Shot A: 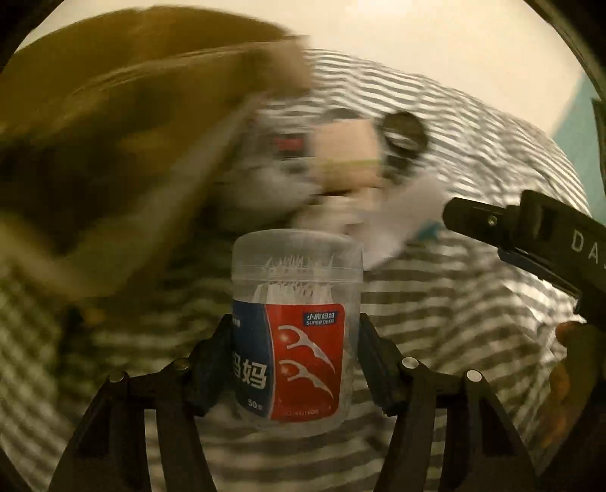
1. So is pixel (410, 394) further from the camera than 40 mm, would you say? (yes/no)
yes
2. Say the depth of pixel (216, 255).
165 mm
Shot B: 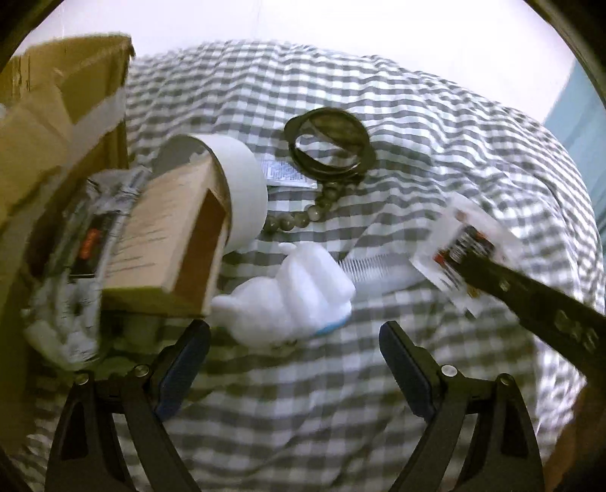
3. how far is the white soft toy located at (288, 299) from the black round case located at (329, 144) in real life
151 mm
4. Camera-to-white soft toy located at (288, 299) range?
110 mm
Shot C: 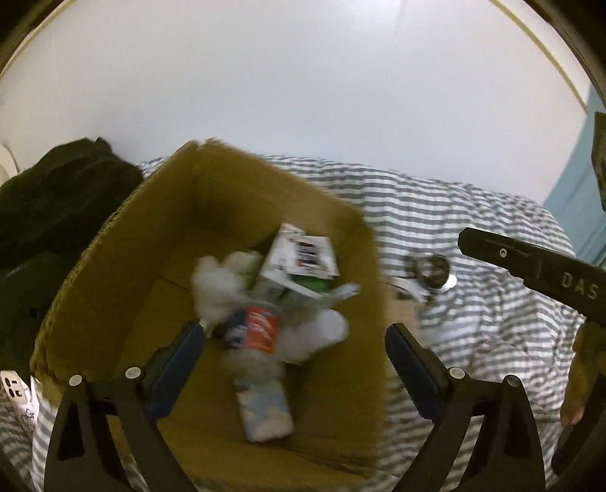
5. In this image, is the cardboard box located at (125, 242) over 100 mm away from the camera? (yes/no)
yes
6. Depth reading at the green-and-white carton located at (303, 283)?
232 mm
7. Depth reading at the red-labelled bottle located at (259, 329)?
211 mm
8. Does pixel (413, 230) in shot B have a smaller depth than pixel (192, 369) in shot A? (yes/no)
no
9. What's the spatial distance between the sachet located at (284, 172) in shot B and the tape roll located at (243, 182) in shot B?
70 mm
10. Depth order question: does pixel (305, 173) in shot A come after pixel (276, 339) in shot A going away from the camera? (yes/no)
yes
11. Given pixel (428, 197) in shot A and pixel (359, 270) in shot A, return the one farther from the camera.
pixel (428, 197) in shot A
